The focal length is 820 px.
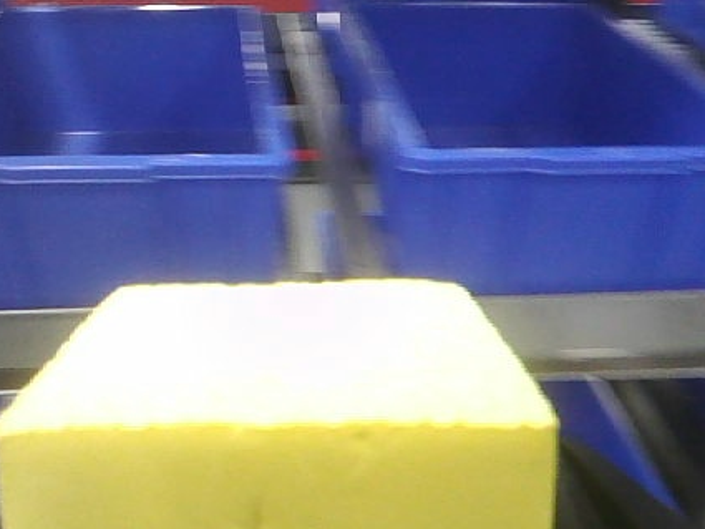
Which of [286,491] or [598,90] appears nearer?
[286,491]

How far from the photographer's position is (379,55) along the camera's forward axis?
112.0cm

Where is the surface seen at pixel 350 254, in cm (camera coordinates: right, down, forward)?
(-0.2, -1.0, 86.0)

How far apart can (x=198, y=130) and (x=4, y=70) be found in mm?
264

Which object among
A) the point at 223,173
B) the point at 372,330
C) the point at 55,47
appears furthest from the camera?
the point at 55,47

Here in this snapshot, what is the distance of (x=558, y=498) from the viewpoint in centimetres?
9.5

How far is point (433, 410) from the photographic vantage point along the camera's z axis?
0.258 feet

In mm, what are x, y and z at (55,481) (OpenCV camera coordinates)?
(-28, 20, 74)

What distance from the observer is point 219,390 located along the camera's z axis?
0.263ft

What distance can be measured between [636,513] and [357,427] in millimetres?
33

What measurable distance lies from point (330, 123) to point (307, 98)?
0.304ft

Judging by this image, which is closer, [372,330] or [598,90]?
[372,330]

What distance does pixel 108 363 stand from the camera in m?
0.086

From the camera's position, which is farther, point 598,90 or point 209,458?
point 598,90

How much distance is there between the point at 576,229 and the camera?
740 mm

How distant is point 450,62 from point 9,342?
0.707 m

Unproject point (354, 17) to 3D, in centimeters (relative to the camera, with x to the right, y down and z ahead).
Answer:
(0.2, -32.6, 109.3)

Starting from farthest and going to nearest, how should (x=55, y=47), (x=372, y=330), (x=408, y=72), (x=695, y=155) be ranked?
(x=408, y=72)
(x=55, y=47)
(x=695, y=155)
(x=372, y=330)

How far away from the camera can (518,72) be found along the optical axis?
1.163 meters

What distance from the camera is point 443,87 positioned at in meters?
1.156

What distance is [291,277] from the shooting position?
2.562 ft

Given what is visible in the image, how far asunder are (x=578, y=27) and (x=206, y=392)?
1.150m

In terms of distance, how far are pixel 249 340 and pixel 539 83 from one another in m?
1.145
